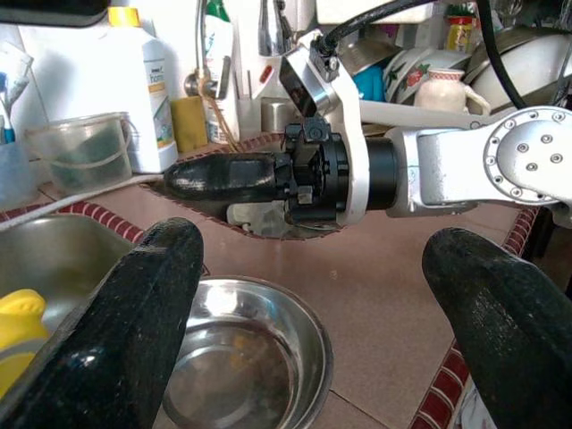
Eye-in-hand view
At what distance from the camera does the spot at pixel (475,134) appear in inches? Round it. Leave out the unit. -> 8
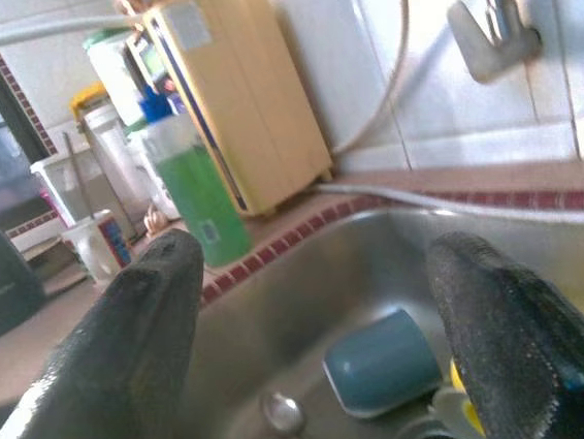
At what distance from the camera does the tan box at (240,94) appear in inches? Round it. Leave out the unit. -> 20
